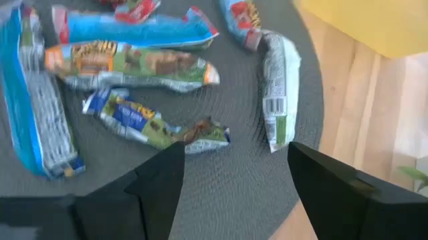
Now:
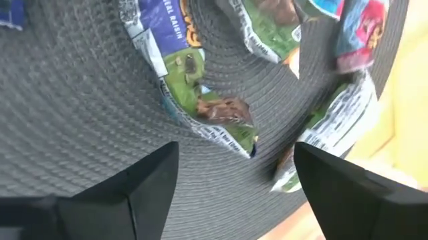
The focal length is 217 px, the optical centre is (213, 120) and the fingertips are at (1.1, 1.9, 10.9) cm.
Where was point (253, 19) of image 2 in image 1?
[173, 77]
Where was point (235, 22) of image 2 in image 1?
[166, 85]
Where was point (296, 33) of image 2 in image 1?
[200, 62]
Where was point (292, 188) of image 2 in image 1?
[283, 139]
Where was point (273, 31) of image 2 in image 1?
[188, 72]
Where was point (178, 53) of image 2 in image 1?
[145, 125]
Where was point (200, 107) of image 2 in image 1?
[177, 141]
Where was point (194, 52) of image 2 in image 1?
[152, 120]
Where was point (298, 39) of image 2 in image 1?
[204, 64]
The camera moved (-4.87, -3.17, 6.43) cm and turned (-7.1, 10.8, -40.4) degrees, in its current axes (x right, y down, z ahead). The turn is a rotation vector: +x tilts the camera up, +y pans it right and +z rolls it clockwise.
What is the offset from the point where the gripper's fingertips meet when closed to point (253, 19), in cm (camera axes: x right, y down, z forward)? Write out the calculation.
Match in image 1: (173, 77)
Lens distortion: small
With the camera's turn undone = (173, 77) rotated by (7.1, -10.8, 40.4) degrees = (181, 16)
Disparity in x = 181 - 253 = -72 px
Pixels from centre = 181 - 213 = -32 px
Depth = (focal length × move right - pixels from centre × move ahead) / disparity = (217 × (-4.87) - (-32) × 6.43) / (-72) = (-1056.79 - (-205.76)) / (-72) = -851.03 / (-72) = 11.8 cm
Right of the camera = (x - centre x) × depth / focal length = (253 - 213) × 11.8 / 217 = 2.2 cm
Down from the camera = (y - centre y) × depth / focal length = (19 - 120) × 11.8 / 217 = -5.5 cm
From the fingertips = (right, down, depth) - fingertips = (2.2, -5.5, 11.8) - (1.1, 1.9, 10.9) = (1.1, -7.4, 0.9) cm
Between the fingers? no
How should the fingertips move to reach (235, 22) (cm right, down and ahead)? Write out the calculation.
Match in image 1: (166, 85)
Lens distortion: small
With the camera's turn undone = (166, 85) rotated by (7.1, -10.8, 40.4) degrees = (169, 18)
Disparity in x = 169 - 235 = -66 px
Pixels from centre = 169 - 213 = -44 px
Depth = (focal length × move right - pixels from centre × move ahead) / disparity = (217 × (-4.87) - (-44) × 6.43) / (-66) = (-1056.79 - (-282.92)) / (-66) = -773.87 / (-66) = 11.7 cm
Right of the camera = (x - centre x) × depth / focal length = (235 - 213) × 11.7 / 217 = 1.2 cm
Down from the camera = (y - centre y) × depth / focal length = (22 - 120) × 11.7 / 217 = -5.3 cm
From the fingertips = (right, down, depth) - fingertips = (1.2, -5.3, 11.7) - (1.1, 1.9, 10.9) = (0.1, -7.2, 0.8) cm
Between the fingers? no
